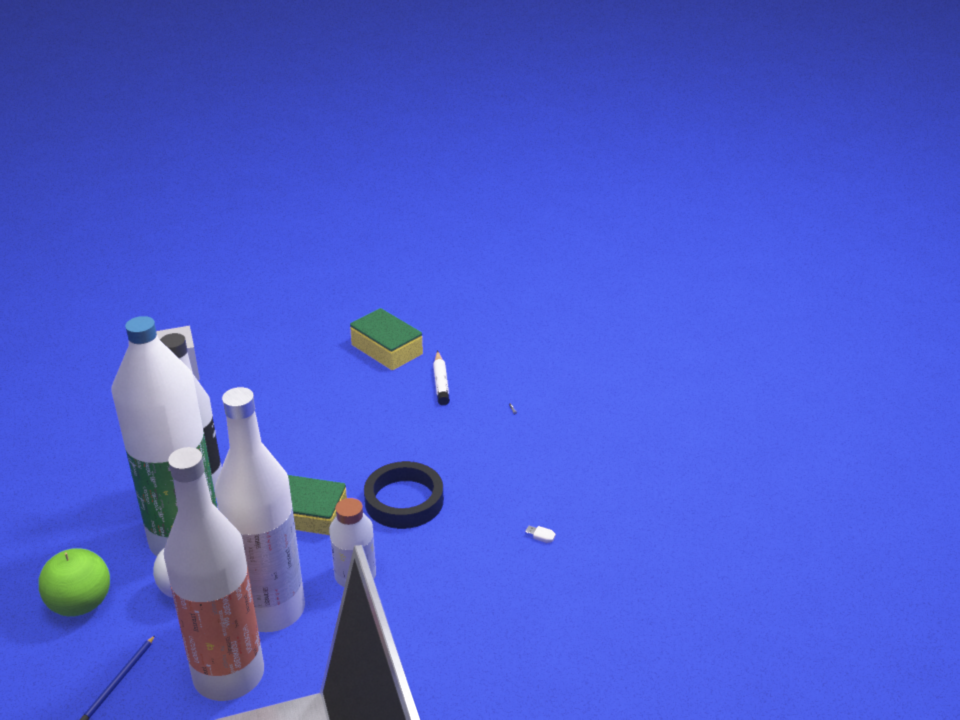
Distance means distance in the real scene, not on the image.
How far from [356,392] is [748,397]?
0.559 metres

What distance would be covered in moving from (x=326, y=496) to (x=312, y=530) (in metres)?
0.044

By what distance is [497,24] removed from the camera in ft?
9.450

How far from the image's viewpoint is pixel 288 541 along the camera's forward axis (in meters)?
1.202

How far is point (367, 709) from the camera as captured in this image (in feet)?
3.340

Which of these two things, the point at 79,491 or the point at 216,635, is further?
the point at 79,491

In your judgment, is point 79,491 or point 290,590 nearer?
point 290,590

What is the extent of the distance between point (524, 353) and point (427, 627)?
0.546m

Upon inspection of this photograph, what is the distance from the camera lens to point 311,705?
1160 mm

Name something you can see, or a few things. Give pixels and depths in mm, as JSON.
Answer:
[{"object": "marker", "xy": [441, 380], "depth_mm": 1608}]

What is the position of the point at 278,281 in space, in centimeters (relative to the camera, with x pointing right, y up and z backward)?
(-33.3, 13.0, -186.2)

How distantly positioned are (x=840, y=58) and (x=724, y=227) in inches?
36.54

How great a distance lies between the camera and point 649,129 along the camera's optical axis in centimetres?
235.1

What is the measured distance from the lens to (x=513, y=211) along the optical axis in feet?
6.754

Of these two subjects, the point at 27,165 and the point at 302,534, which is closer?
the point at 302,534

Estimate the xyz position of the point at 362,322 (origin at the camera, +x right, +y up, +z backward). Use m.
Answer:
(-0.176, 0.056, -1.688)

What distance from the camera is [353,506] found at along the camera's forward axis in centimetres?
126.6

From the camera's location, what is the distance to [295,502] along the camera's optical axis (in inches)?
54.20
